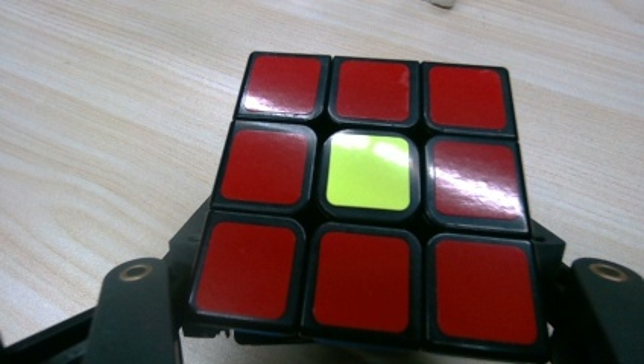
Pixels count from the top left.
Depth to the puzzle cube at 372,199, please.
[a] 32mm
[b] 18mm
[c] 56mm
c
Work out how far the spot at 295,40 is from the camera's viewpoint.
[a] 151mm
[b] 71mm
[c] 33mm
a
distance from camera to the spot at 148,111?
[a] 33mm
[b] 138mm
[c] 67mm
b
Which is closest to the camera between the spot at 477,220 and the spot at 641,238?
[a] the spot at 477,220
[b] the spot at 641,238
a
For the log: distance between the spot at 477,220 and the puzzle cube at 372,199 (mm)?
17mm
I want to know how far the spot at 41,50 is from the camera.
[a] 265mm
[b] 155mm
b
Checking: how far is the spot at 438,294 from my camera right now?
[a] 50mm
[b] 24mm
a
